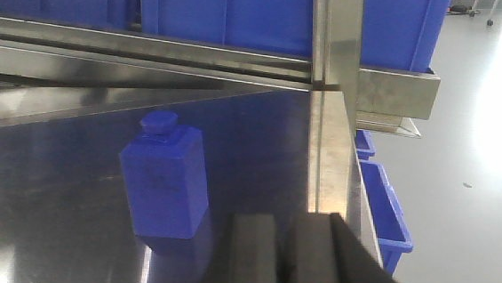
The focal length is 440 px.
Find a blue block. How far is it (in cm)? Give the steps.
Pixel: (163, 161)
Opposite edges: (157, 111), (170, 237)
Size in pixels = √((170 − 157)² + (237 − 111)²) = 127 px
True size ≈ 9.2 cm
Distance = focal length × true size / size in pixels = 440 × 9.2 / 127 = 31.9 cm
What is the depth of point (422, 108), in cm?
65.3
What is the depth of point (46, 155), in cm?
43.4
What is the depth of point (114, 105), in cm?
55.1
